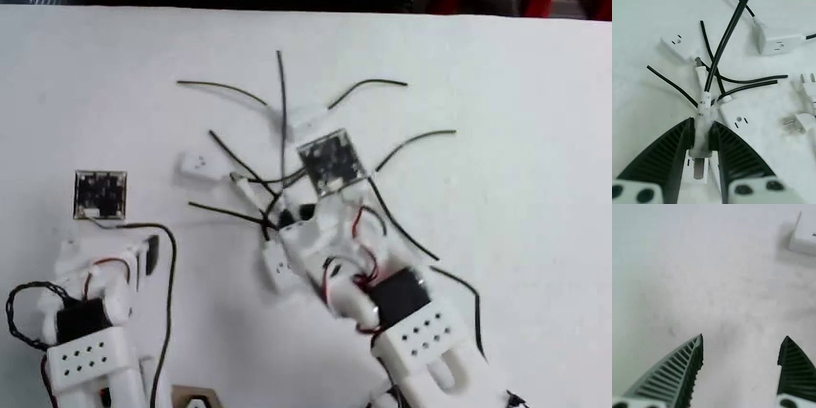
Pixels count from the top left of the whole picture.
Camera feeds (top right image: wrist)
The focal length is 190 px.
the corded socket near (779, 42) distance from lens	24.0 cm.
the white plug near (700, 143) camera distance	13.2 cm.
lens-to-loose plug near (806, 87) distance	23.7 cm.
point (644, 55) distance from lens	27.4 cm.
